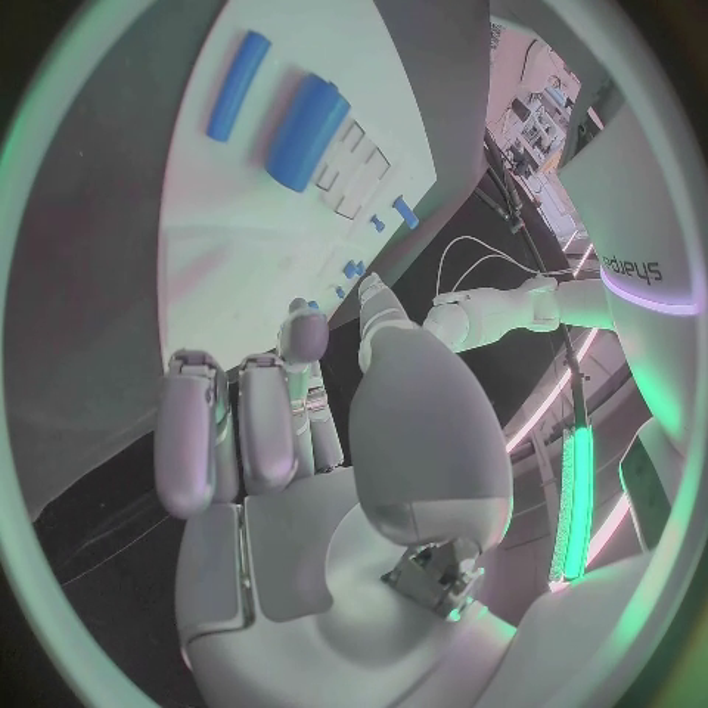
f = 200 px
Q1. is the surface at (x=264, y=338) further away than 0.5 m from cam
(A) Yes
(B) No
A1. B

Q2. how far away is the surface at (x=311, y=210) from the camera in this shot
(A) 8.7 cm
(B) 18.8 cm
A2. B

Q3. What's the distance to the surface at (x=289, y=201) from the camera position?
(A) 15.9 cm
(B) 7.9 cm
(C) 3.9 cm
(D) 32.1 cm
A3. A

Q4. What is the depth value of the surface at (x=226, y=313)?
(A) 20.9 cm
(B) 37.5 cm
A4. A

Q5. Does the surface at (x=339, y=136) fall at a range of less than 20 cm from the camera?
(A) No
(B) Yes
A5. B

